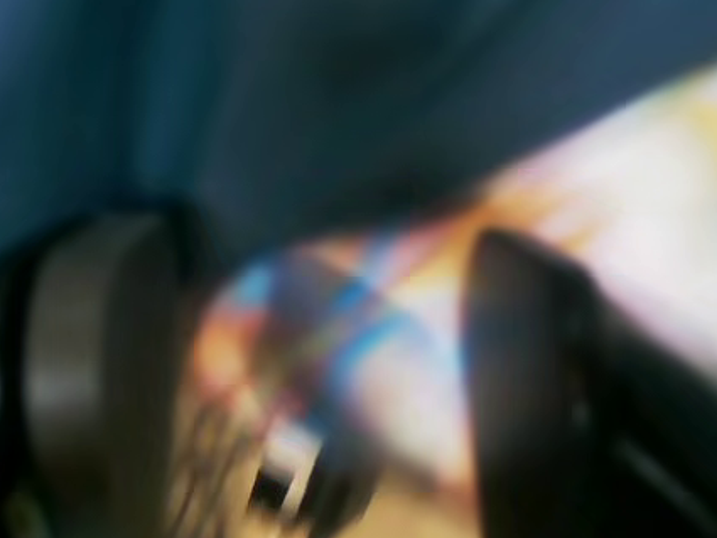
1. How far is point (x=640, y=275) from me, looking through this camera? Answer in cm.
Depth: 12.0 cm.
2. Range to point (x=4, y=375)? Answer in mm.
I'd estimate 81 mm.
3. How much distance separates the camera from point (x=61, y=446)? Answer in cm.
It's 8.2 cm away.
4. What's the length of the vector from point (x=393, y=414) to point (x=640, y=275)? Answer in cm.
Somewhere around 4.0 cm.
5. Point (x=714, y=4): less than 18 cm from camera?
yes
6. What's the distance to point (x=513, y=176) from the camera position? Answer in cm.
11.4 cm from the camera.
